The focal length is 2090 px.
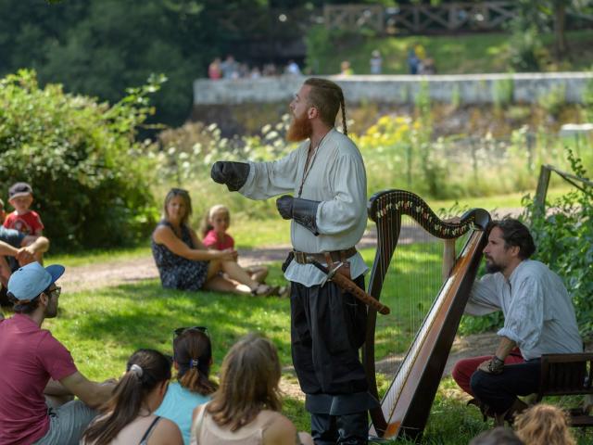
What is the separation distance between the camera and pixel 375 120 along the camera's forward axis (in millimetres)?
66125

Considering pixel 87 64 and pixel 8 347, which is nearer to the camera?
pixel 8 347

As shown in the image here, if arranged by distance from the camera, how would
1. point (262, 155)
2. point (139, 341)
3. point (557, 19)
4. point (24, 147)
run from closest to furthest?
point (139, 341) < point (24, 147) < point (262, 155) < point (557, 19)

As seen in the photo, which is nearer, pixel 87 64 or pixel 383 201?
pixel 383 201

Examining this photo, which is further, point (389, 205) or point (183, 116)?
point (183, 116)

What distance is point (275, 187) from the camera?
967 centimetres

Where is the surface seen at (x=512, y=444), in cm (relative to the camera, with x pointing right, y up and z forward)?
(63, -65, 611)

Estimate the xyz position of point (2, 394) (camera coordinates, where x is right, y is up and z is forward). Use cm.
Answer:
(-121, -71, 862)

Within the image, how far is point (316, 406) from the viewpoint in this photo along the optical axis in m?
9.43

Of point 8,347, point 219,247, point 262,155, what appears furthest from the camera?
point 262,155

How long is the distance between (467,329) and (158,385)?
767cm

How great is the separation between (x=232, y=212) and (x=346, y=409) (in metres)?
21.8

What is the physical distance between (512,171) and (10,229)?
61.8ft

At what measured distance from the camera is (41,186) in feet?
80.8

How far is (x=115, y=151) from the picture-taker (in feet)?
85.2

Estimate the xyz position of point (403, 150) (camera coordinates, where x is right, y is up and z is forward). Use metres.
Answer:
(1.73, 1.16, 33.81)

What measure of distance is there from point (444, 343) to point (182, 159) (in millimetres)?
23423

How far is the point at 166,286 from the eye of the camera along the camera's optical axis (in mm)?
18296

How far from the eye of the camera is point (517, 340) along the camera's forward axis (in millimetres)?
9307

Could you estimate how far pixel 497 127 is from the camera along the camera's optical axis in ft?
204

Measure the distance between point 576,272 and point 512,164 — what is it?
2177 cm

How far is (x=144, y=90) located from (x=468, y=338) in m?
11.9

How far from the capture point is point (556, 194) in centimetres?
2915
